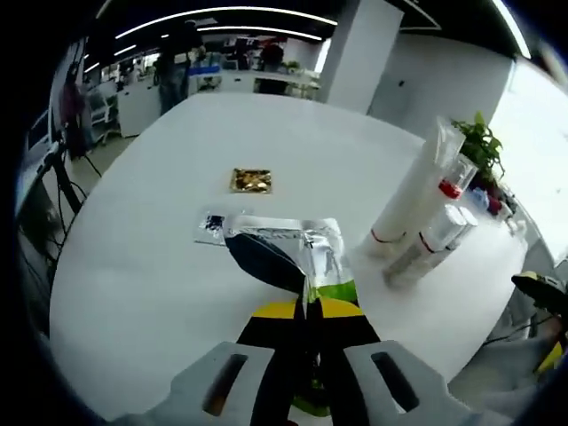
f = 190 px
i need the depth for the white table near (x=160, y=266)
Measure in cm.
About 15.9 cm
What depth does the camera see the spot at pixel (x=221, y=205) at, in cm?
About 24.0 cm
Work out how far the spot at pixel (x=182, y=358) is from the camera's viewpoint. Measure in cm.
About 10.7 cm
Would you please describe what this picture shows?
A gripper reaches over a white table holding small shiny packets and some white tubes or bottles, with a plant to the right and an office-like room in the background.
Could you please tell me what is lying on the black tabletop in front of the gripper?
The tabletop is actually white, and some small shiny packets are lying on it.
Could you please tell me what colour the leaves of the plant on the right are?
Green
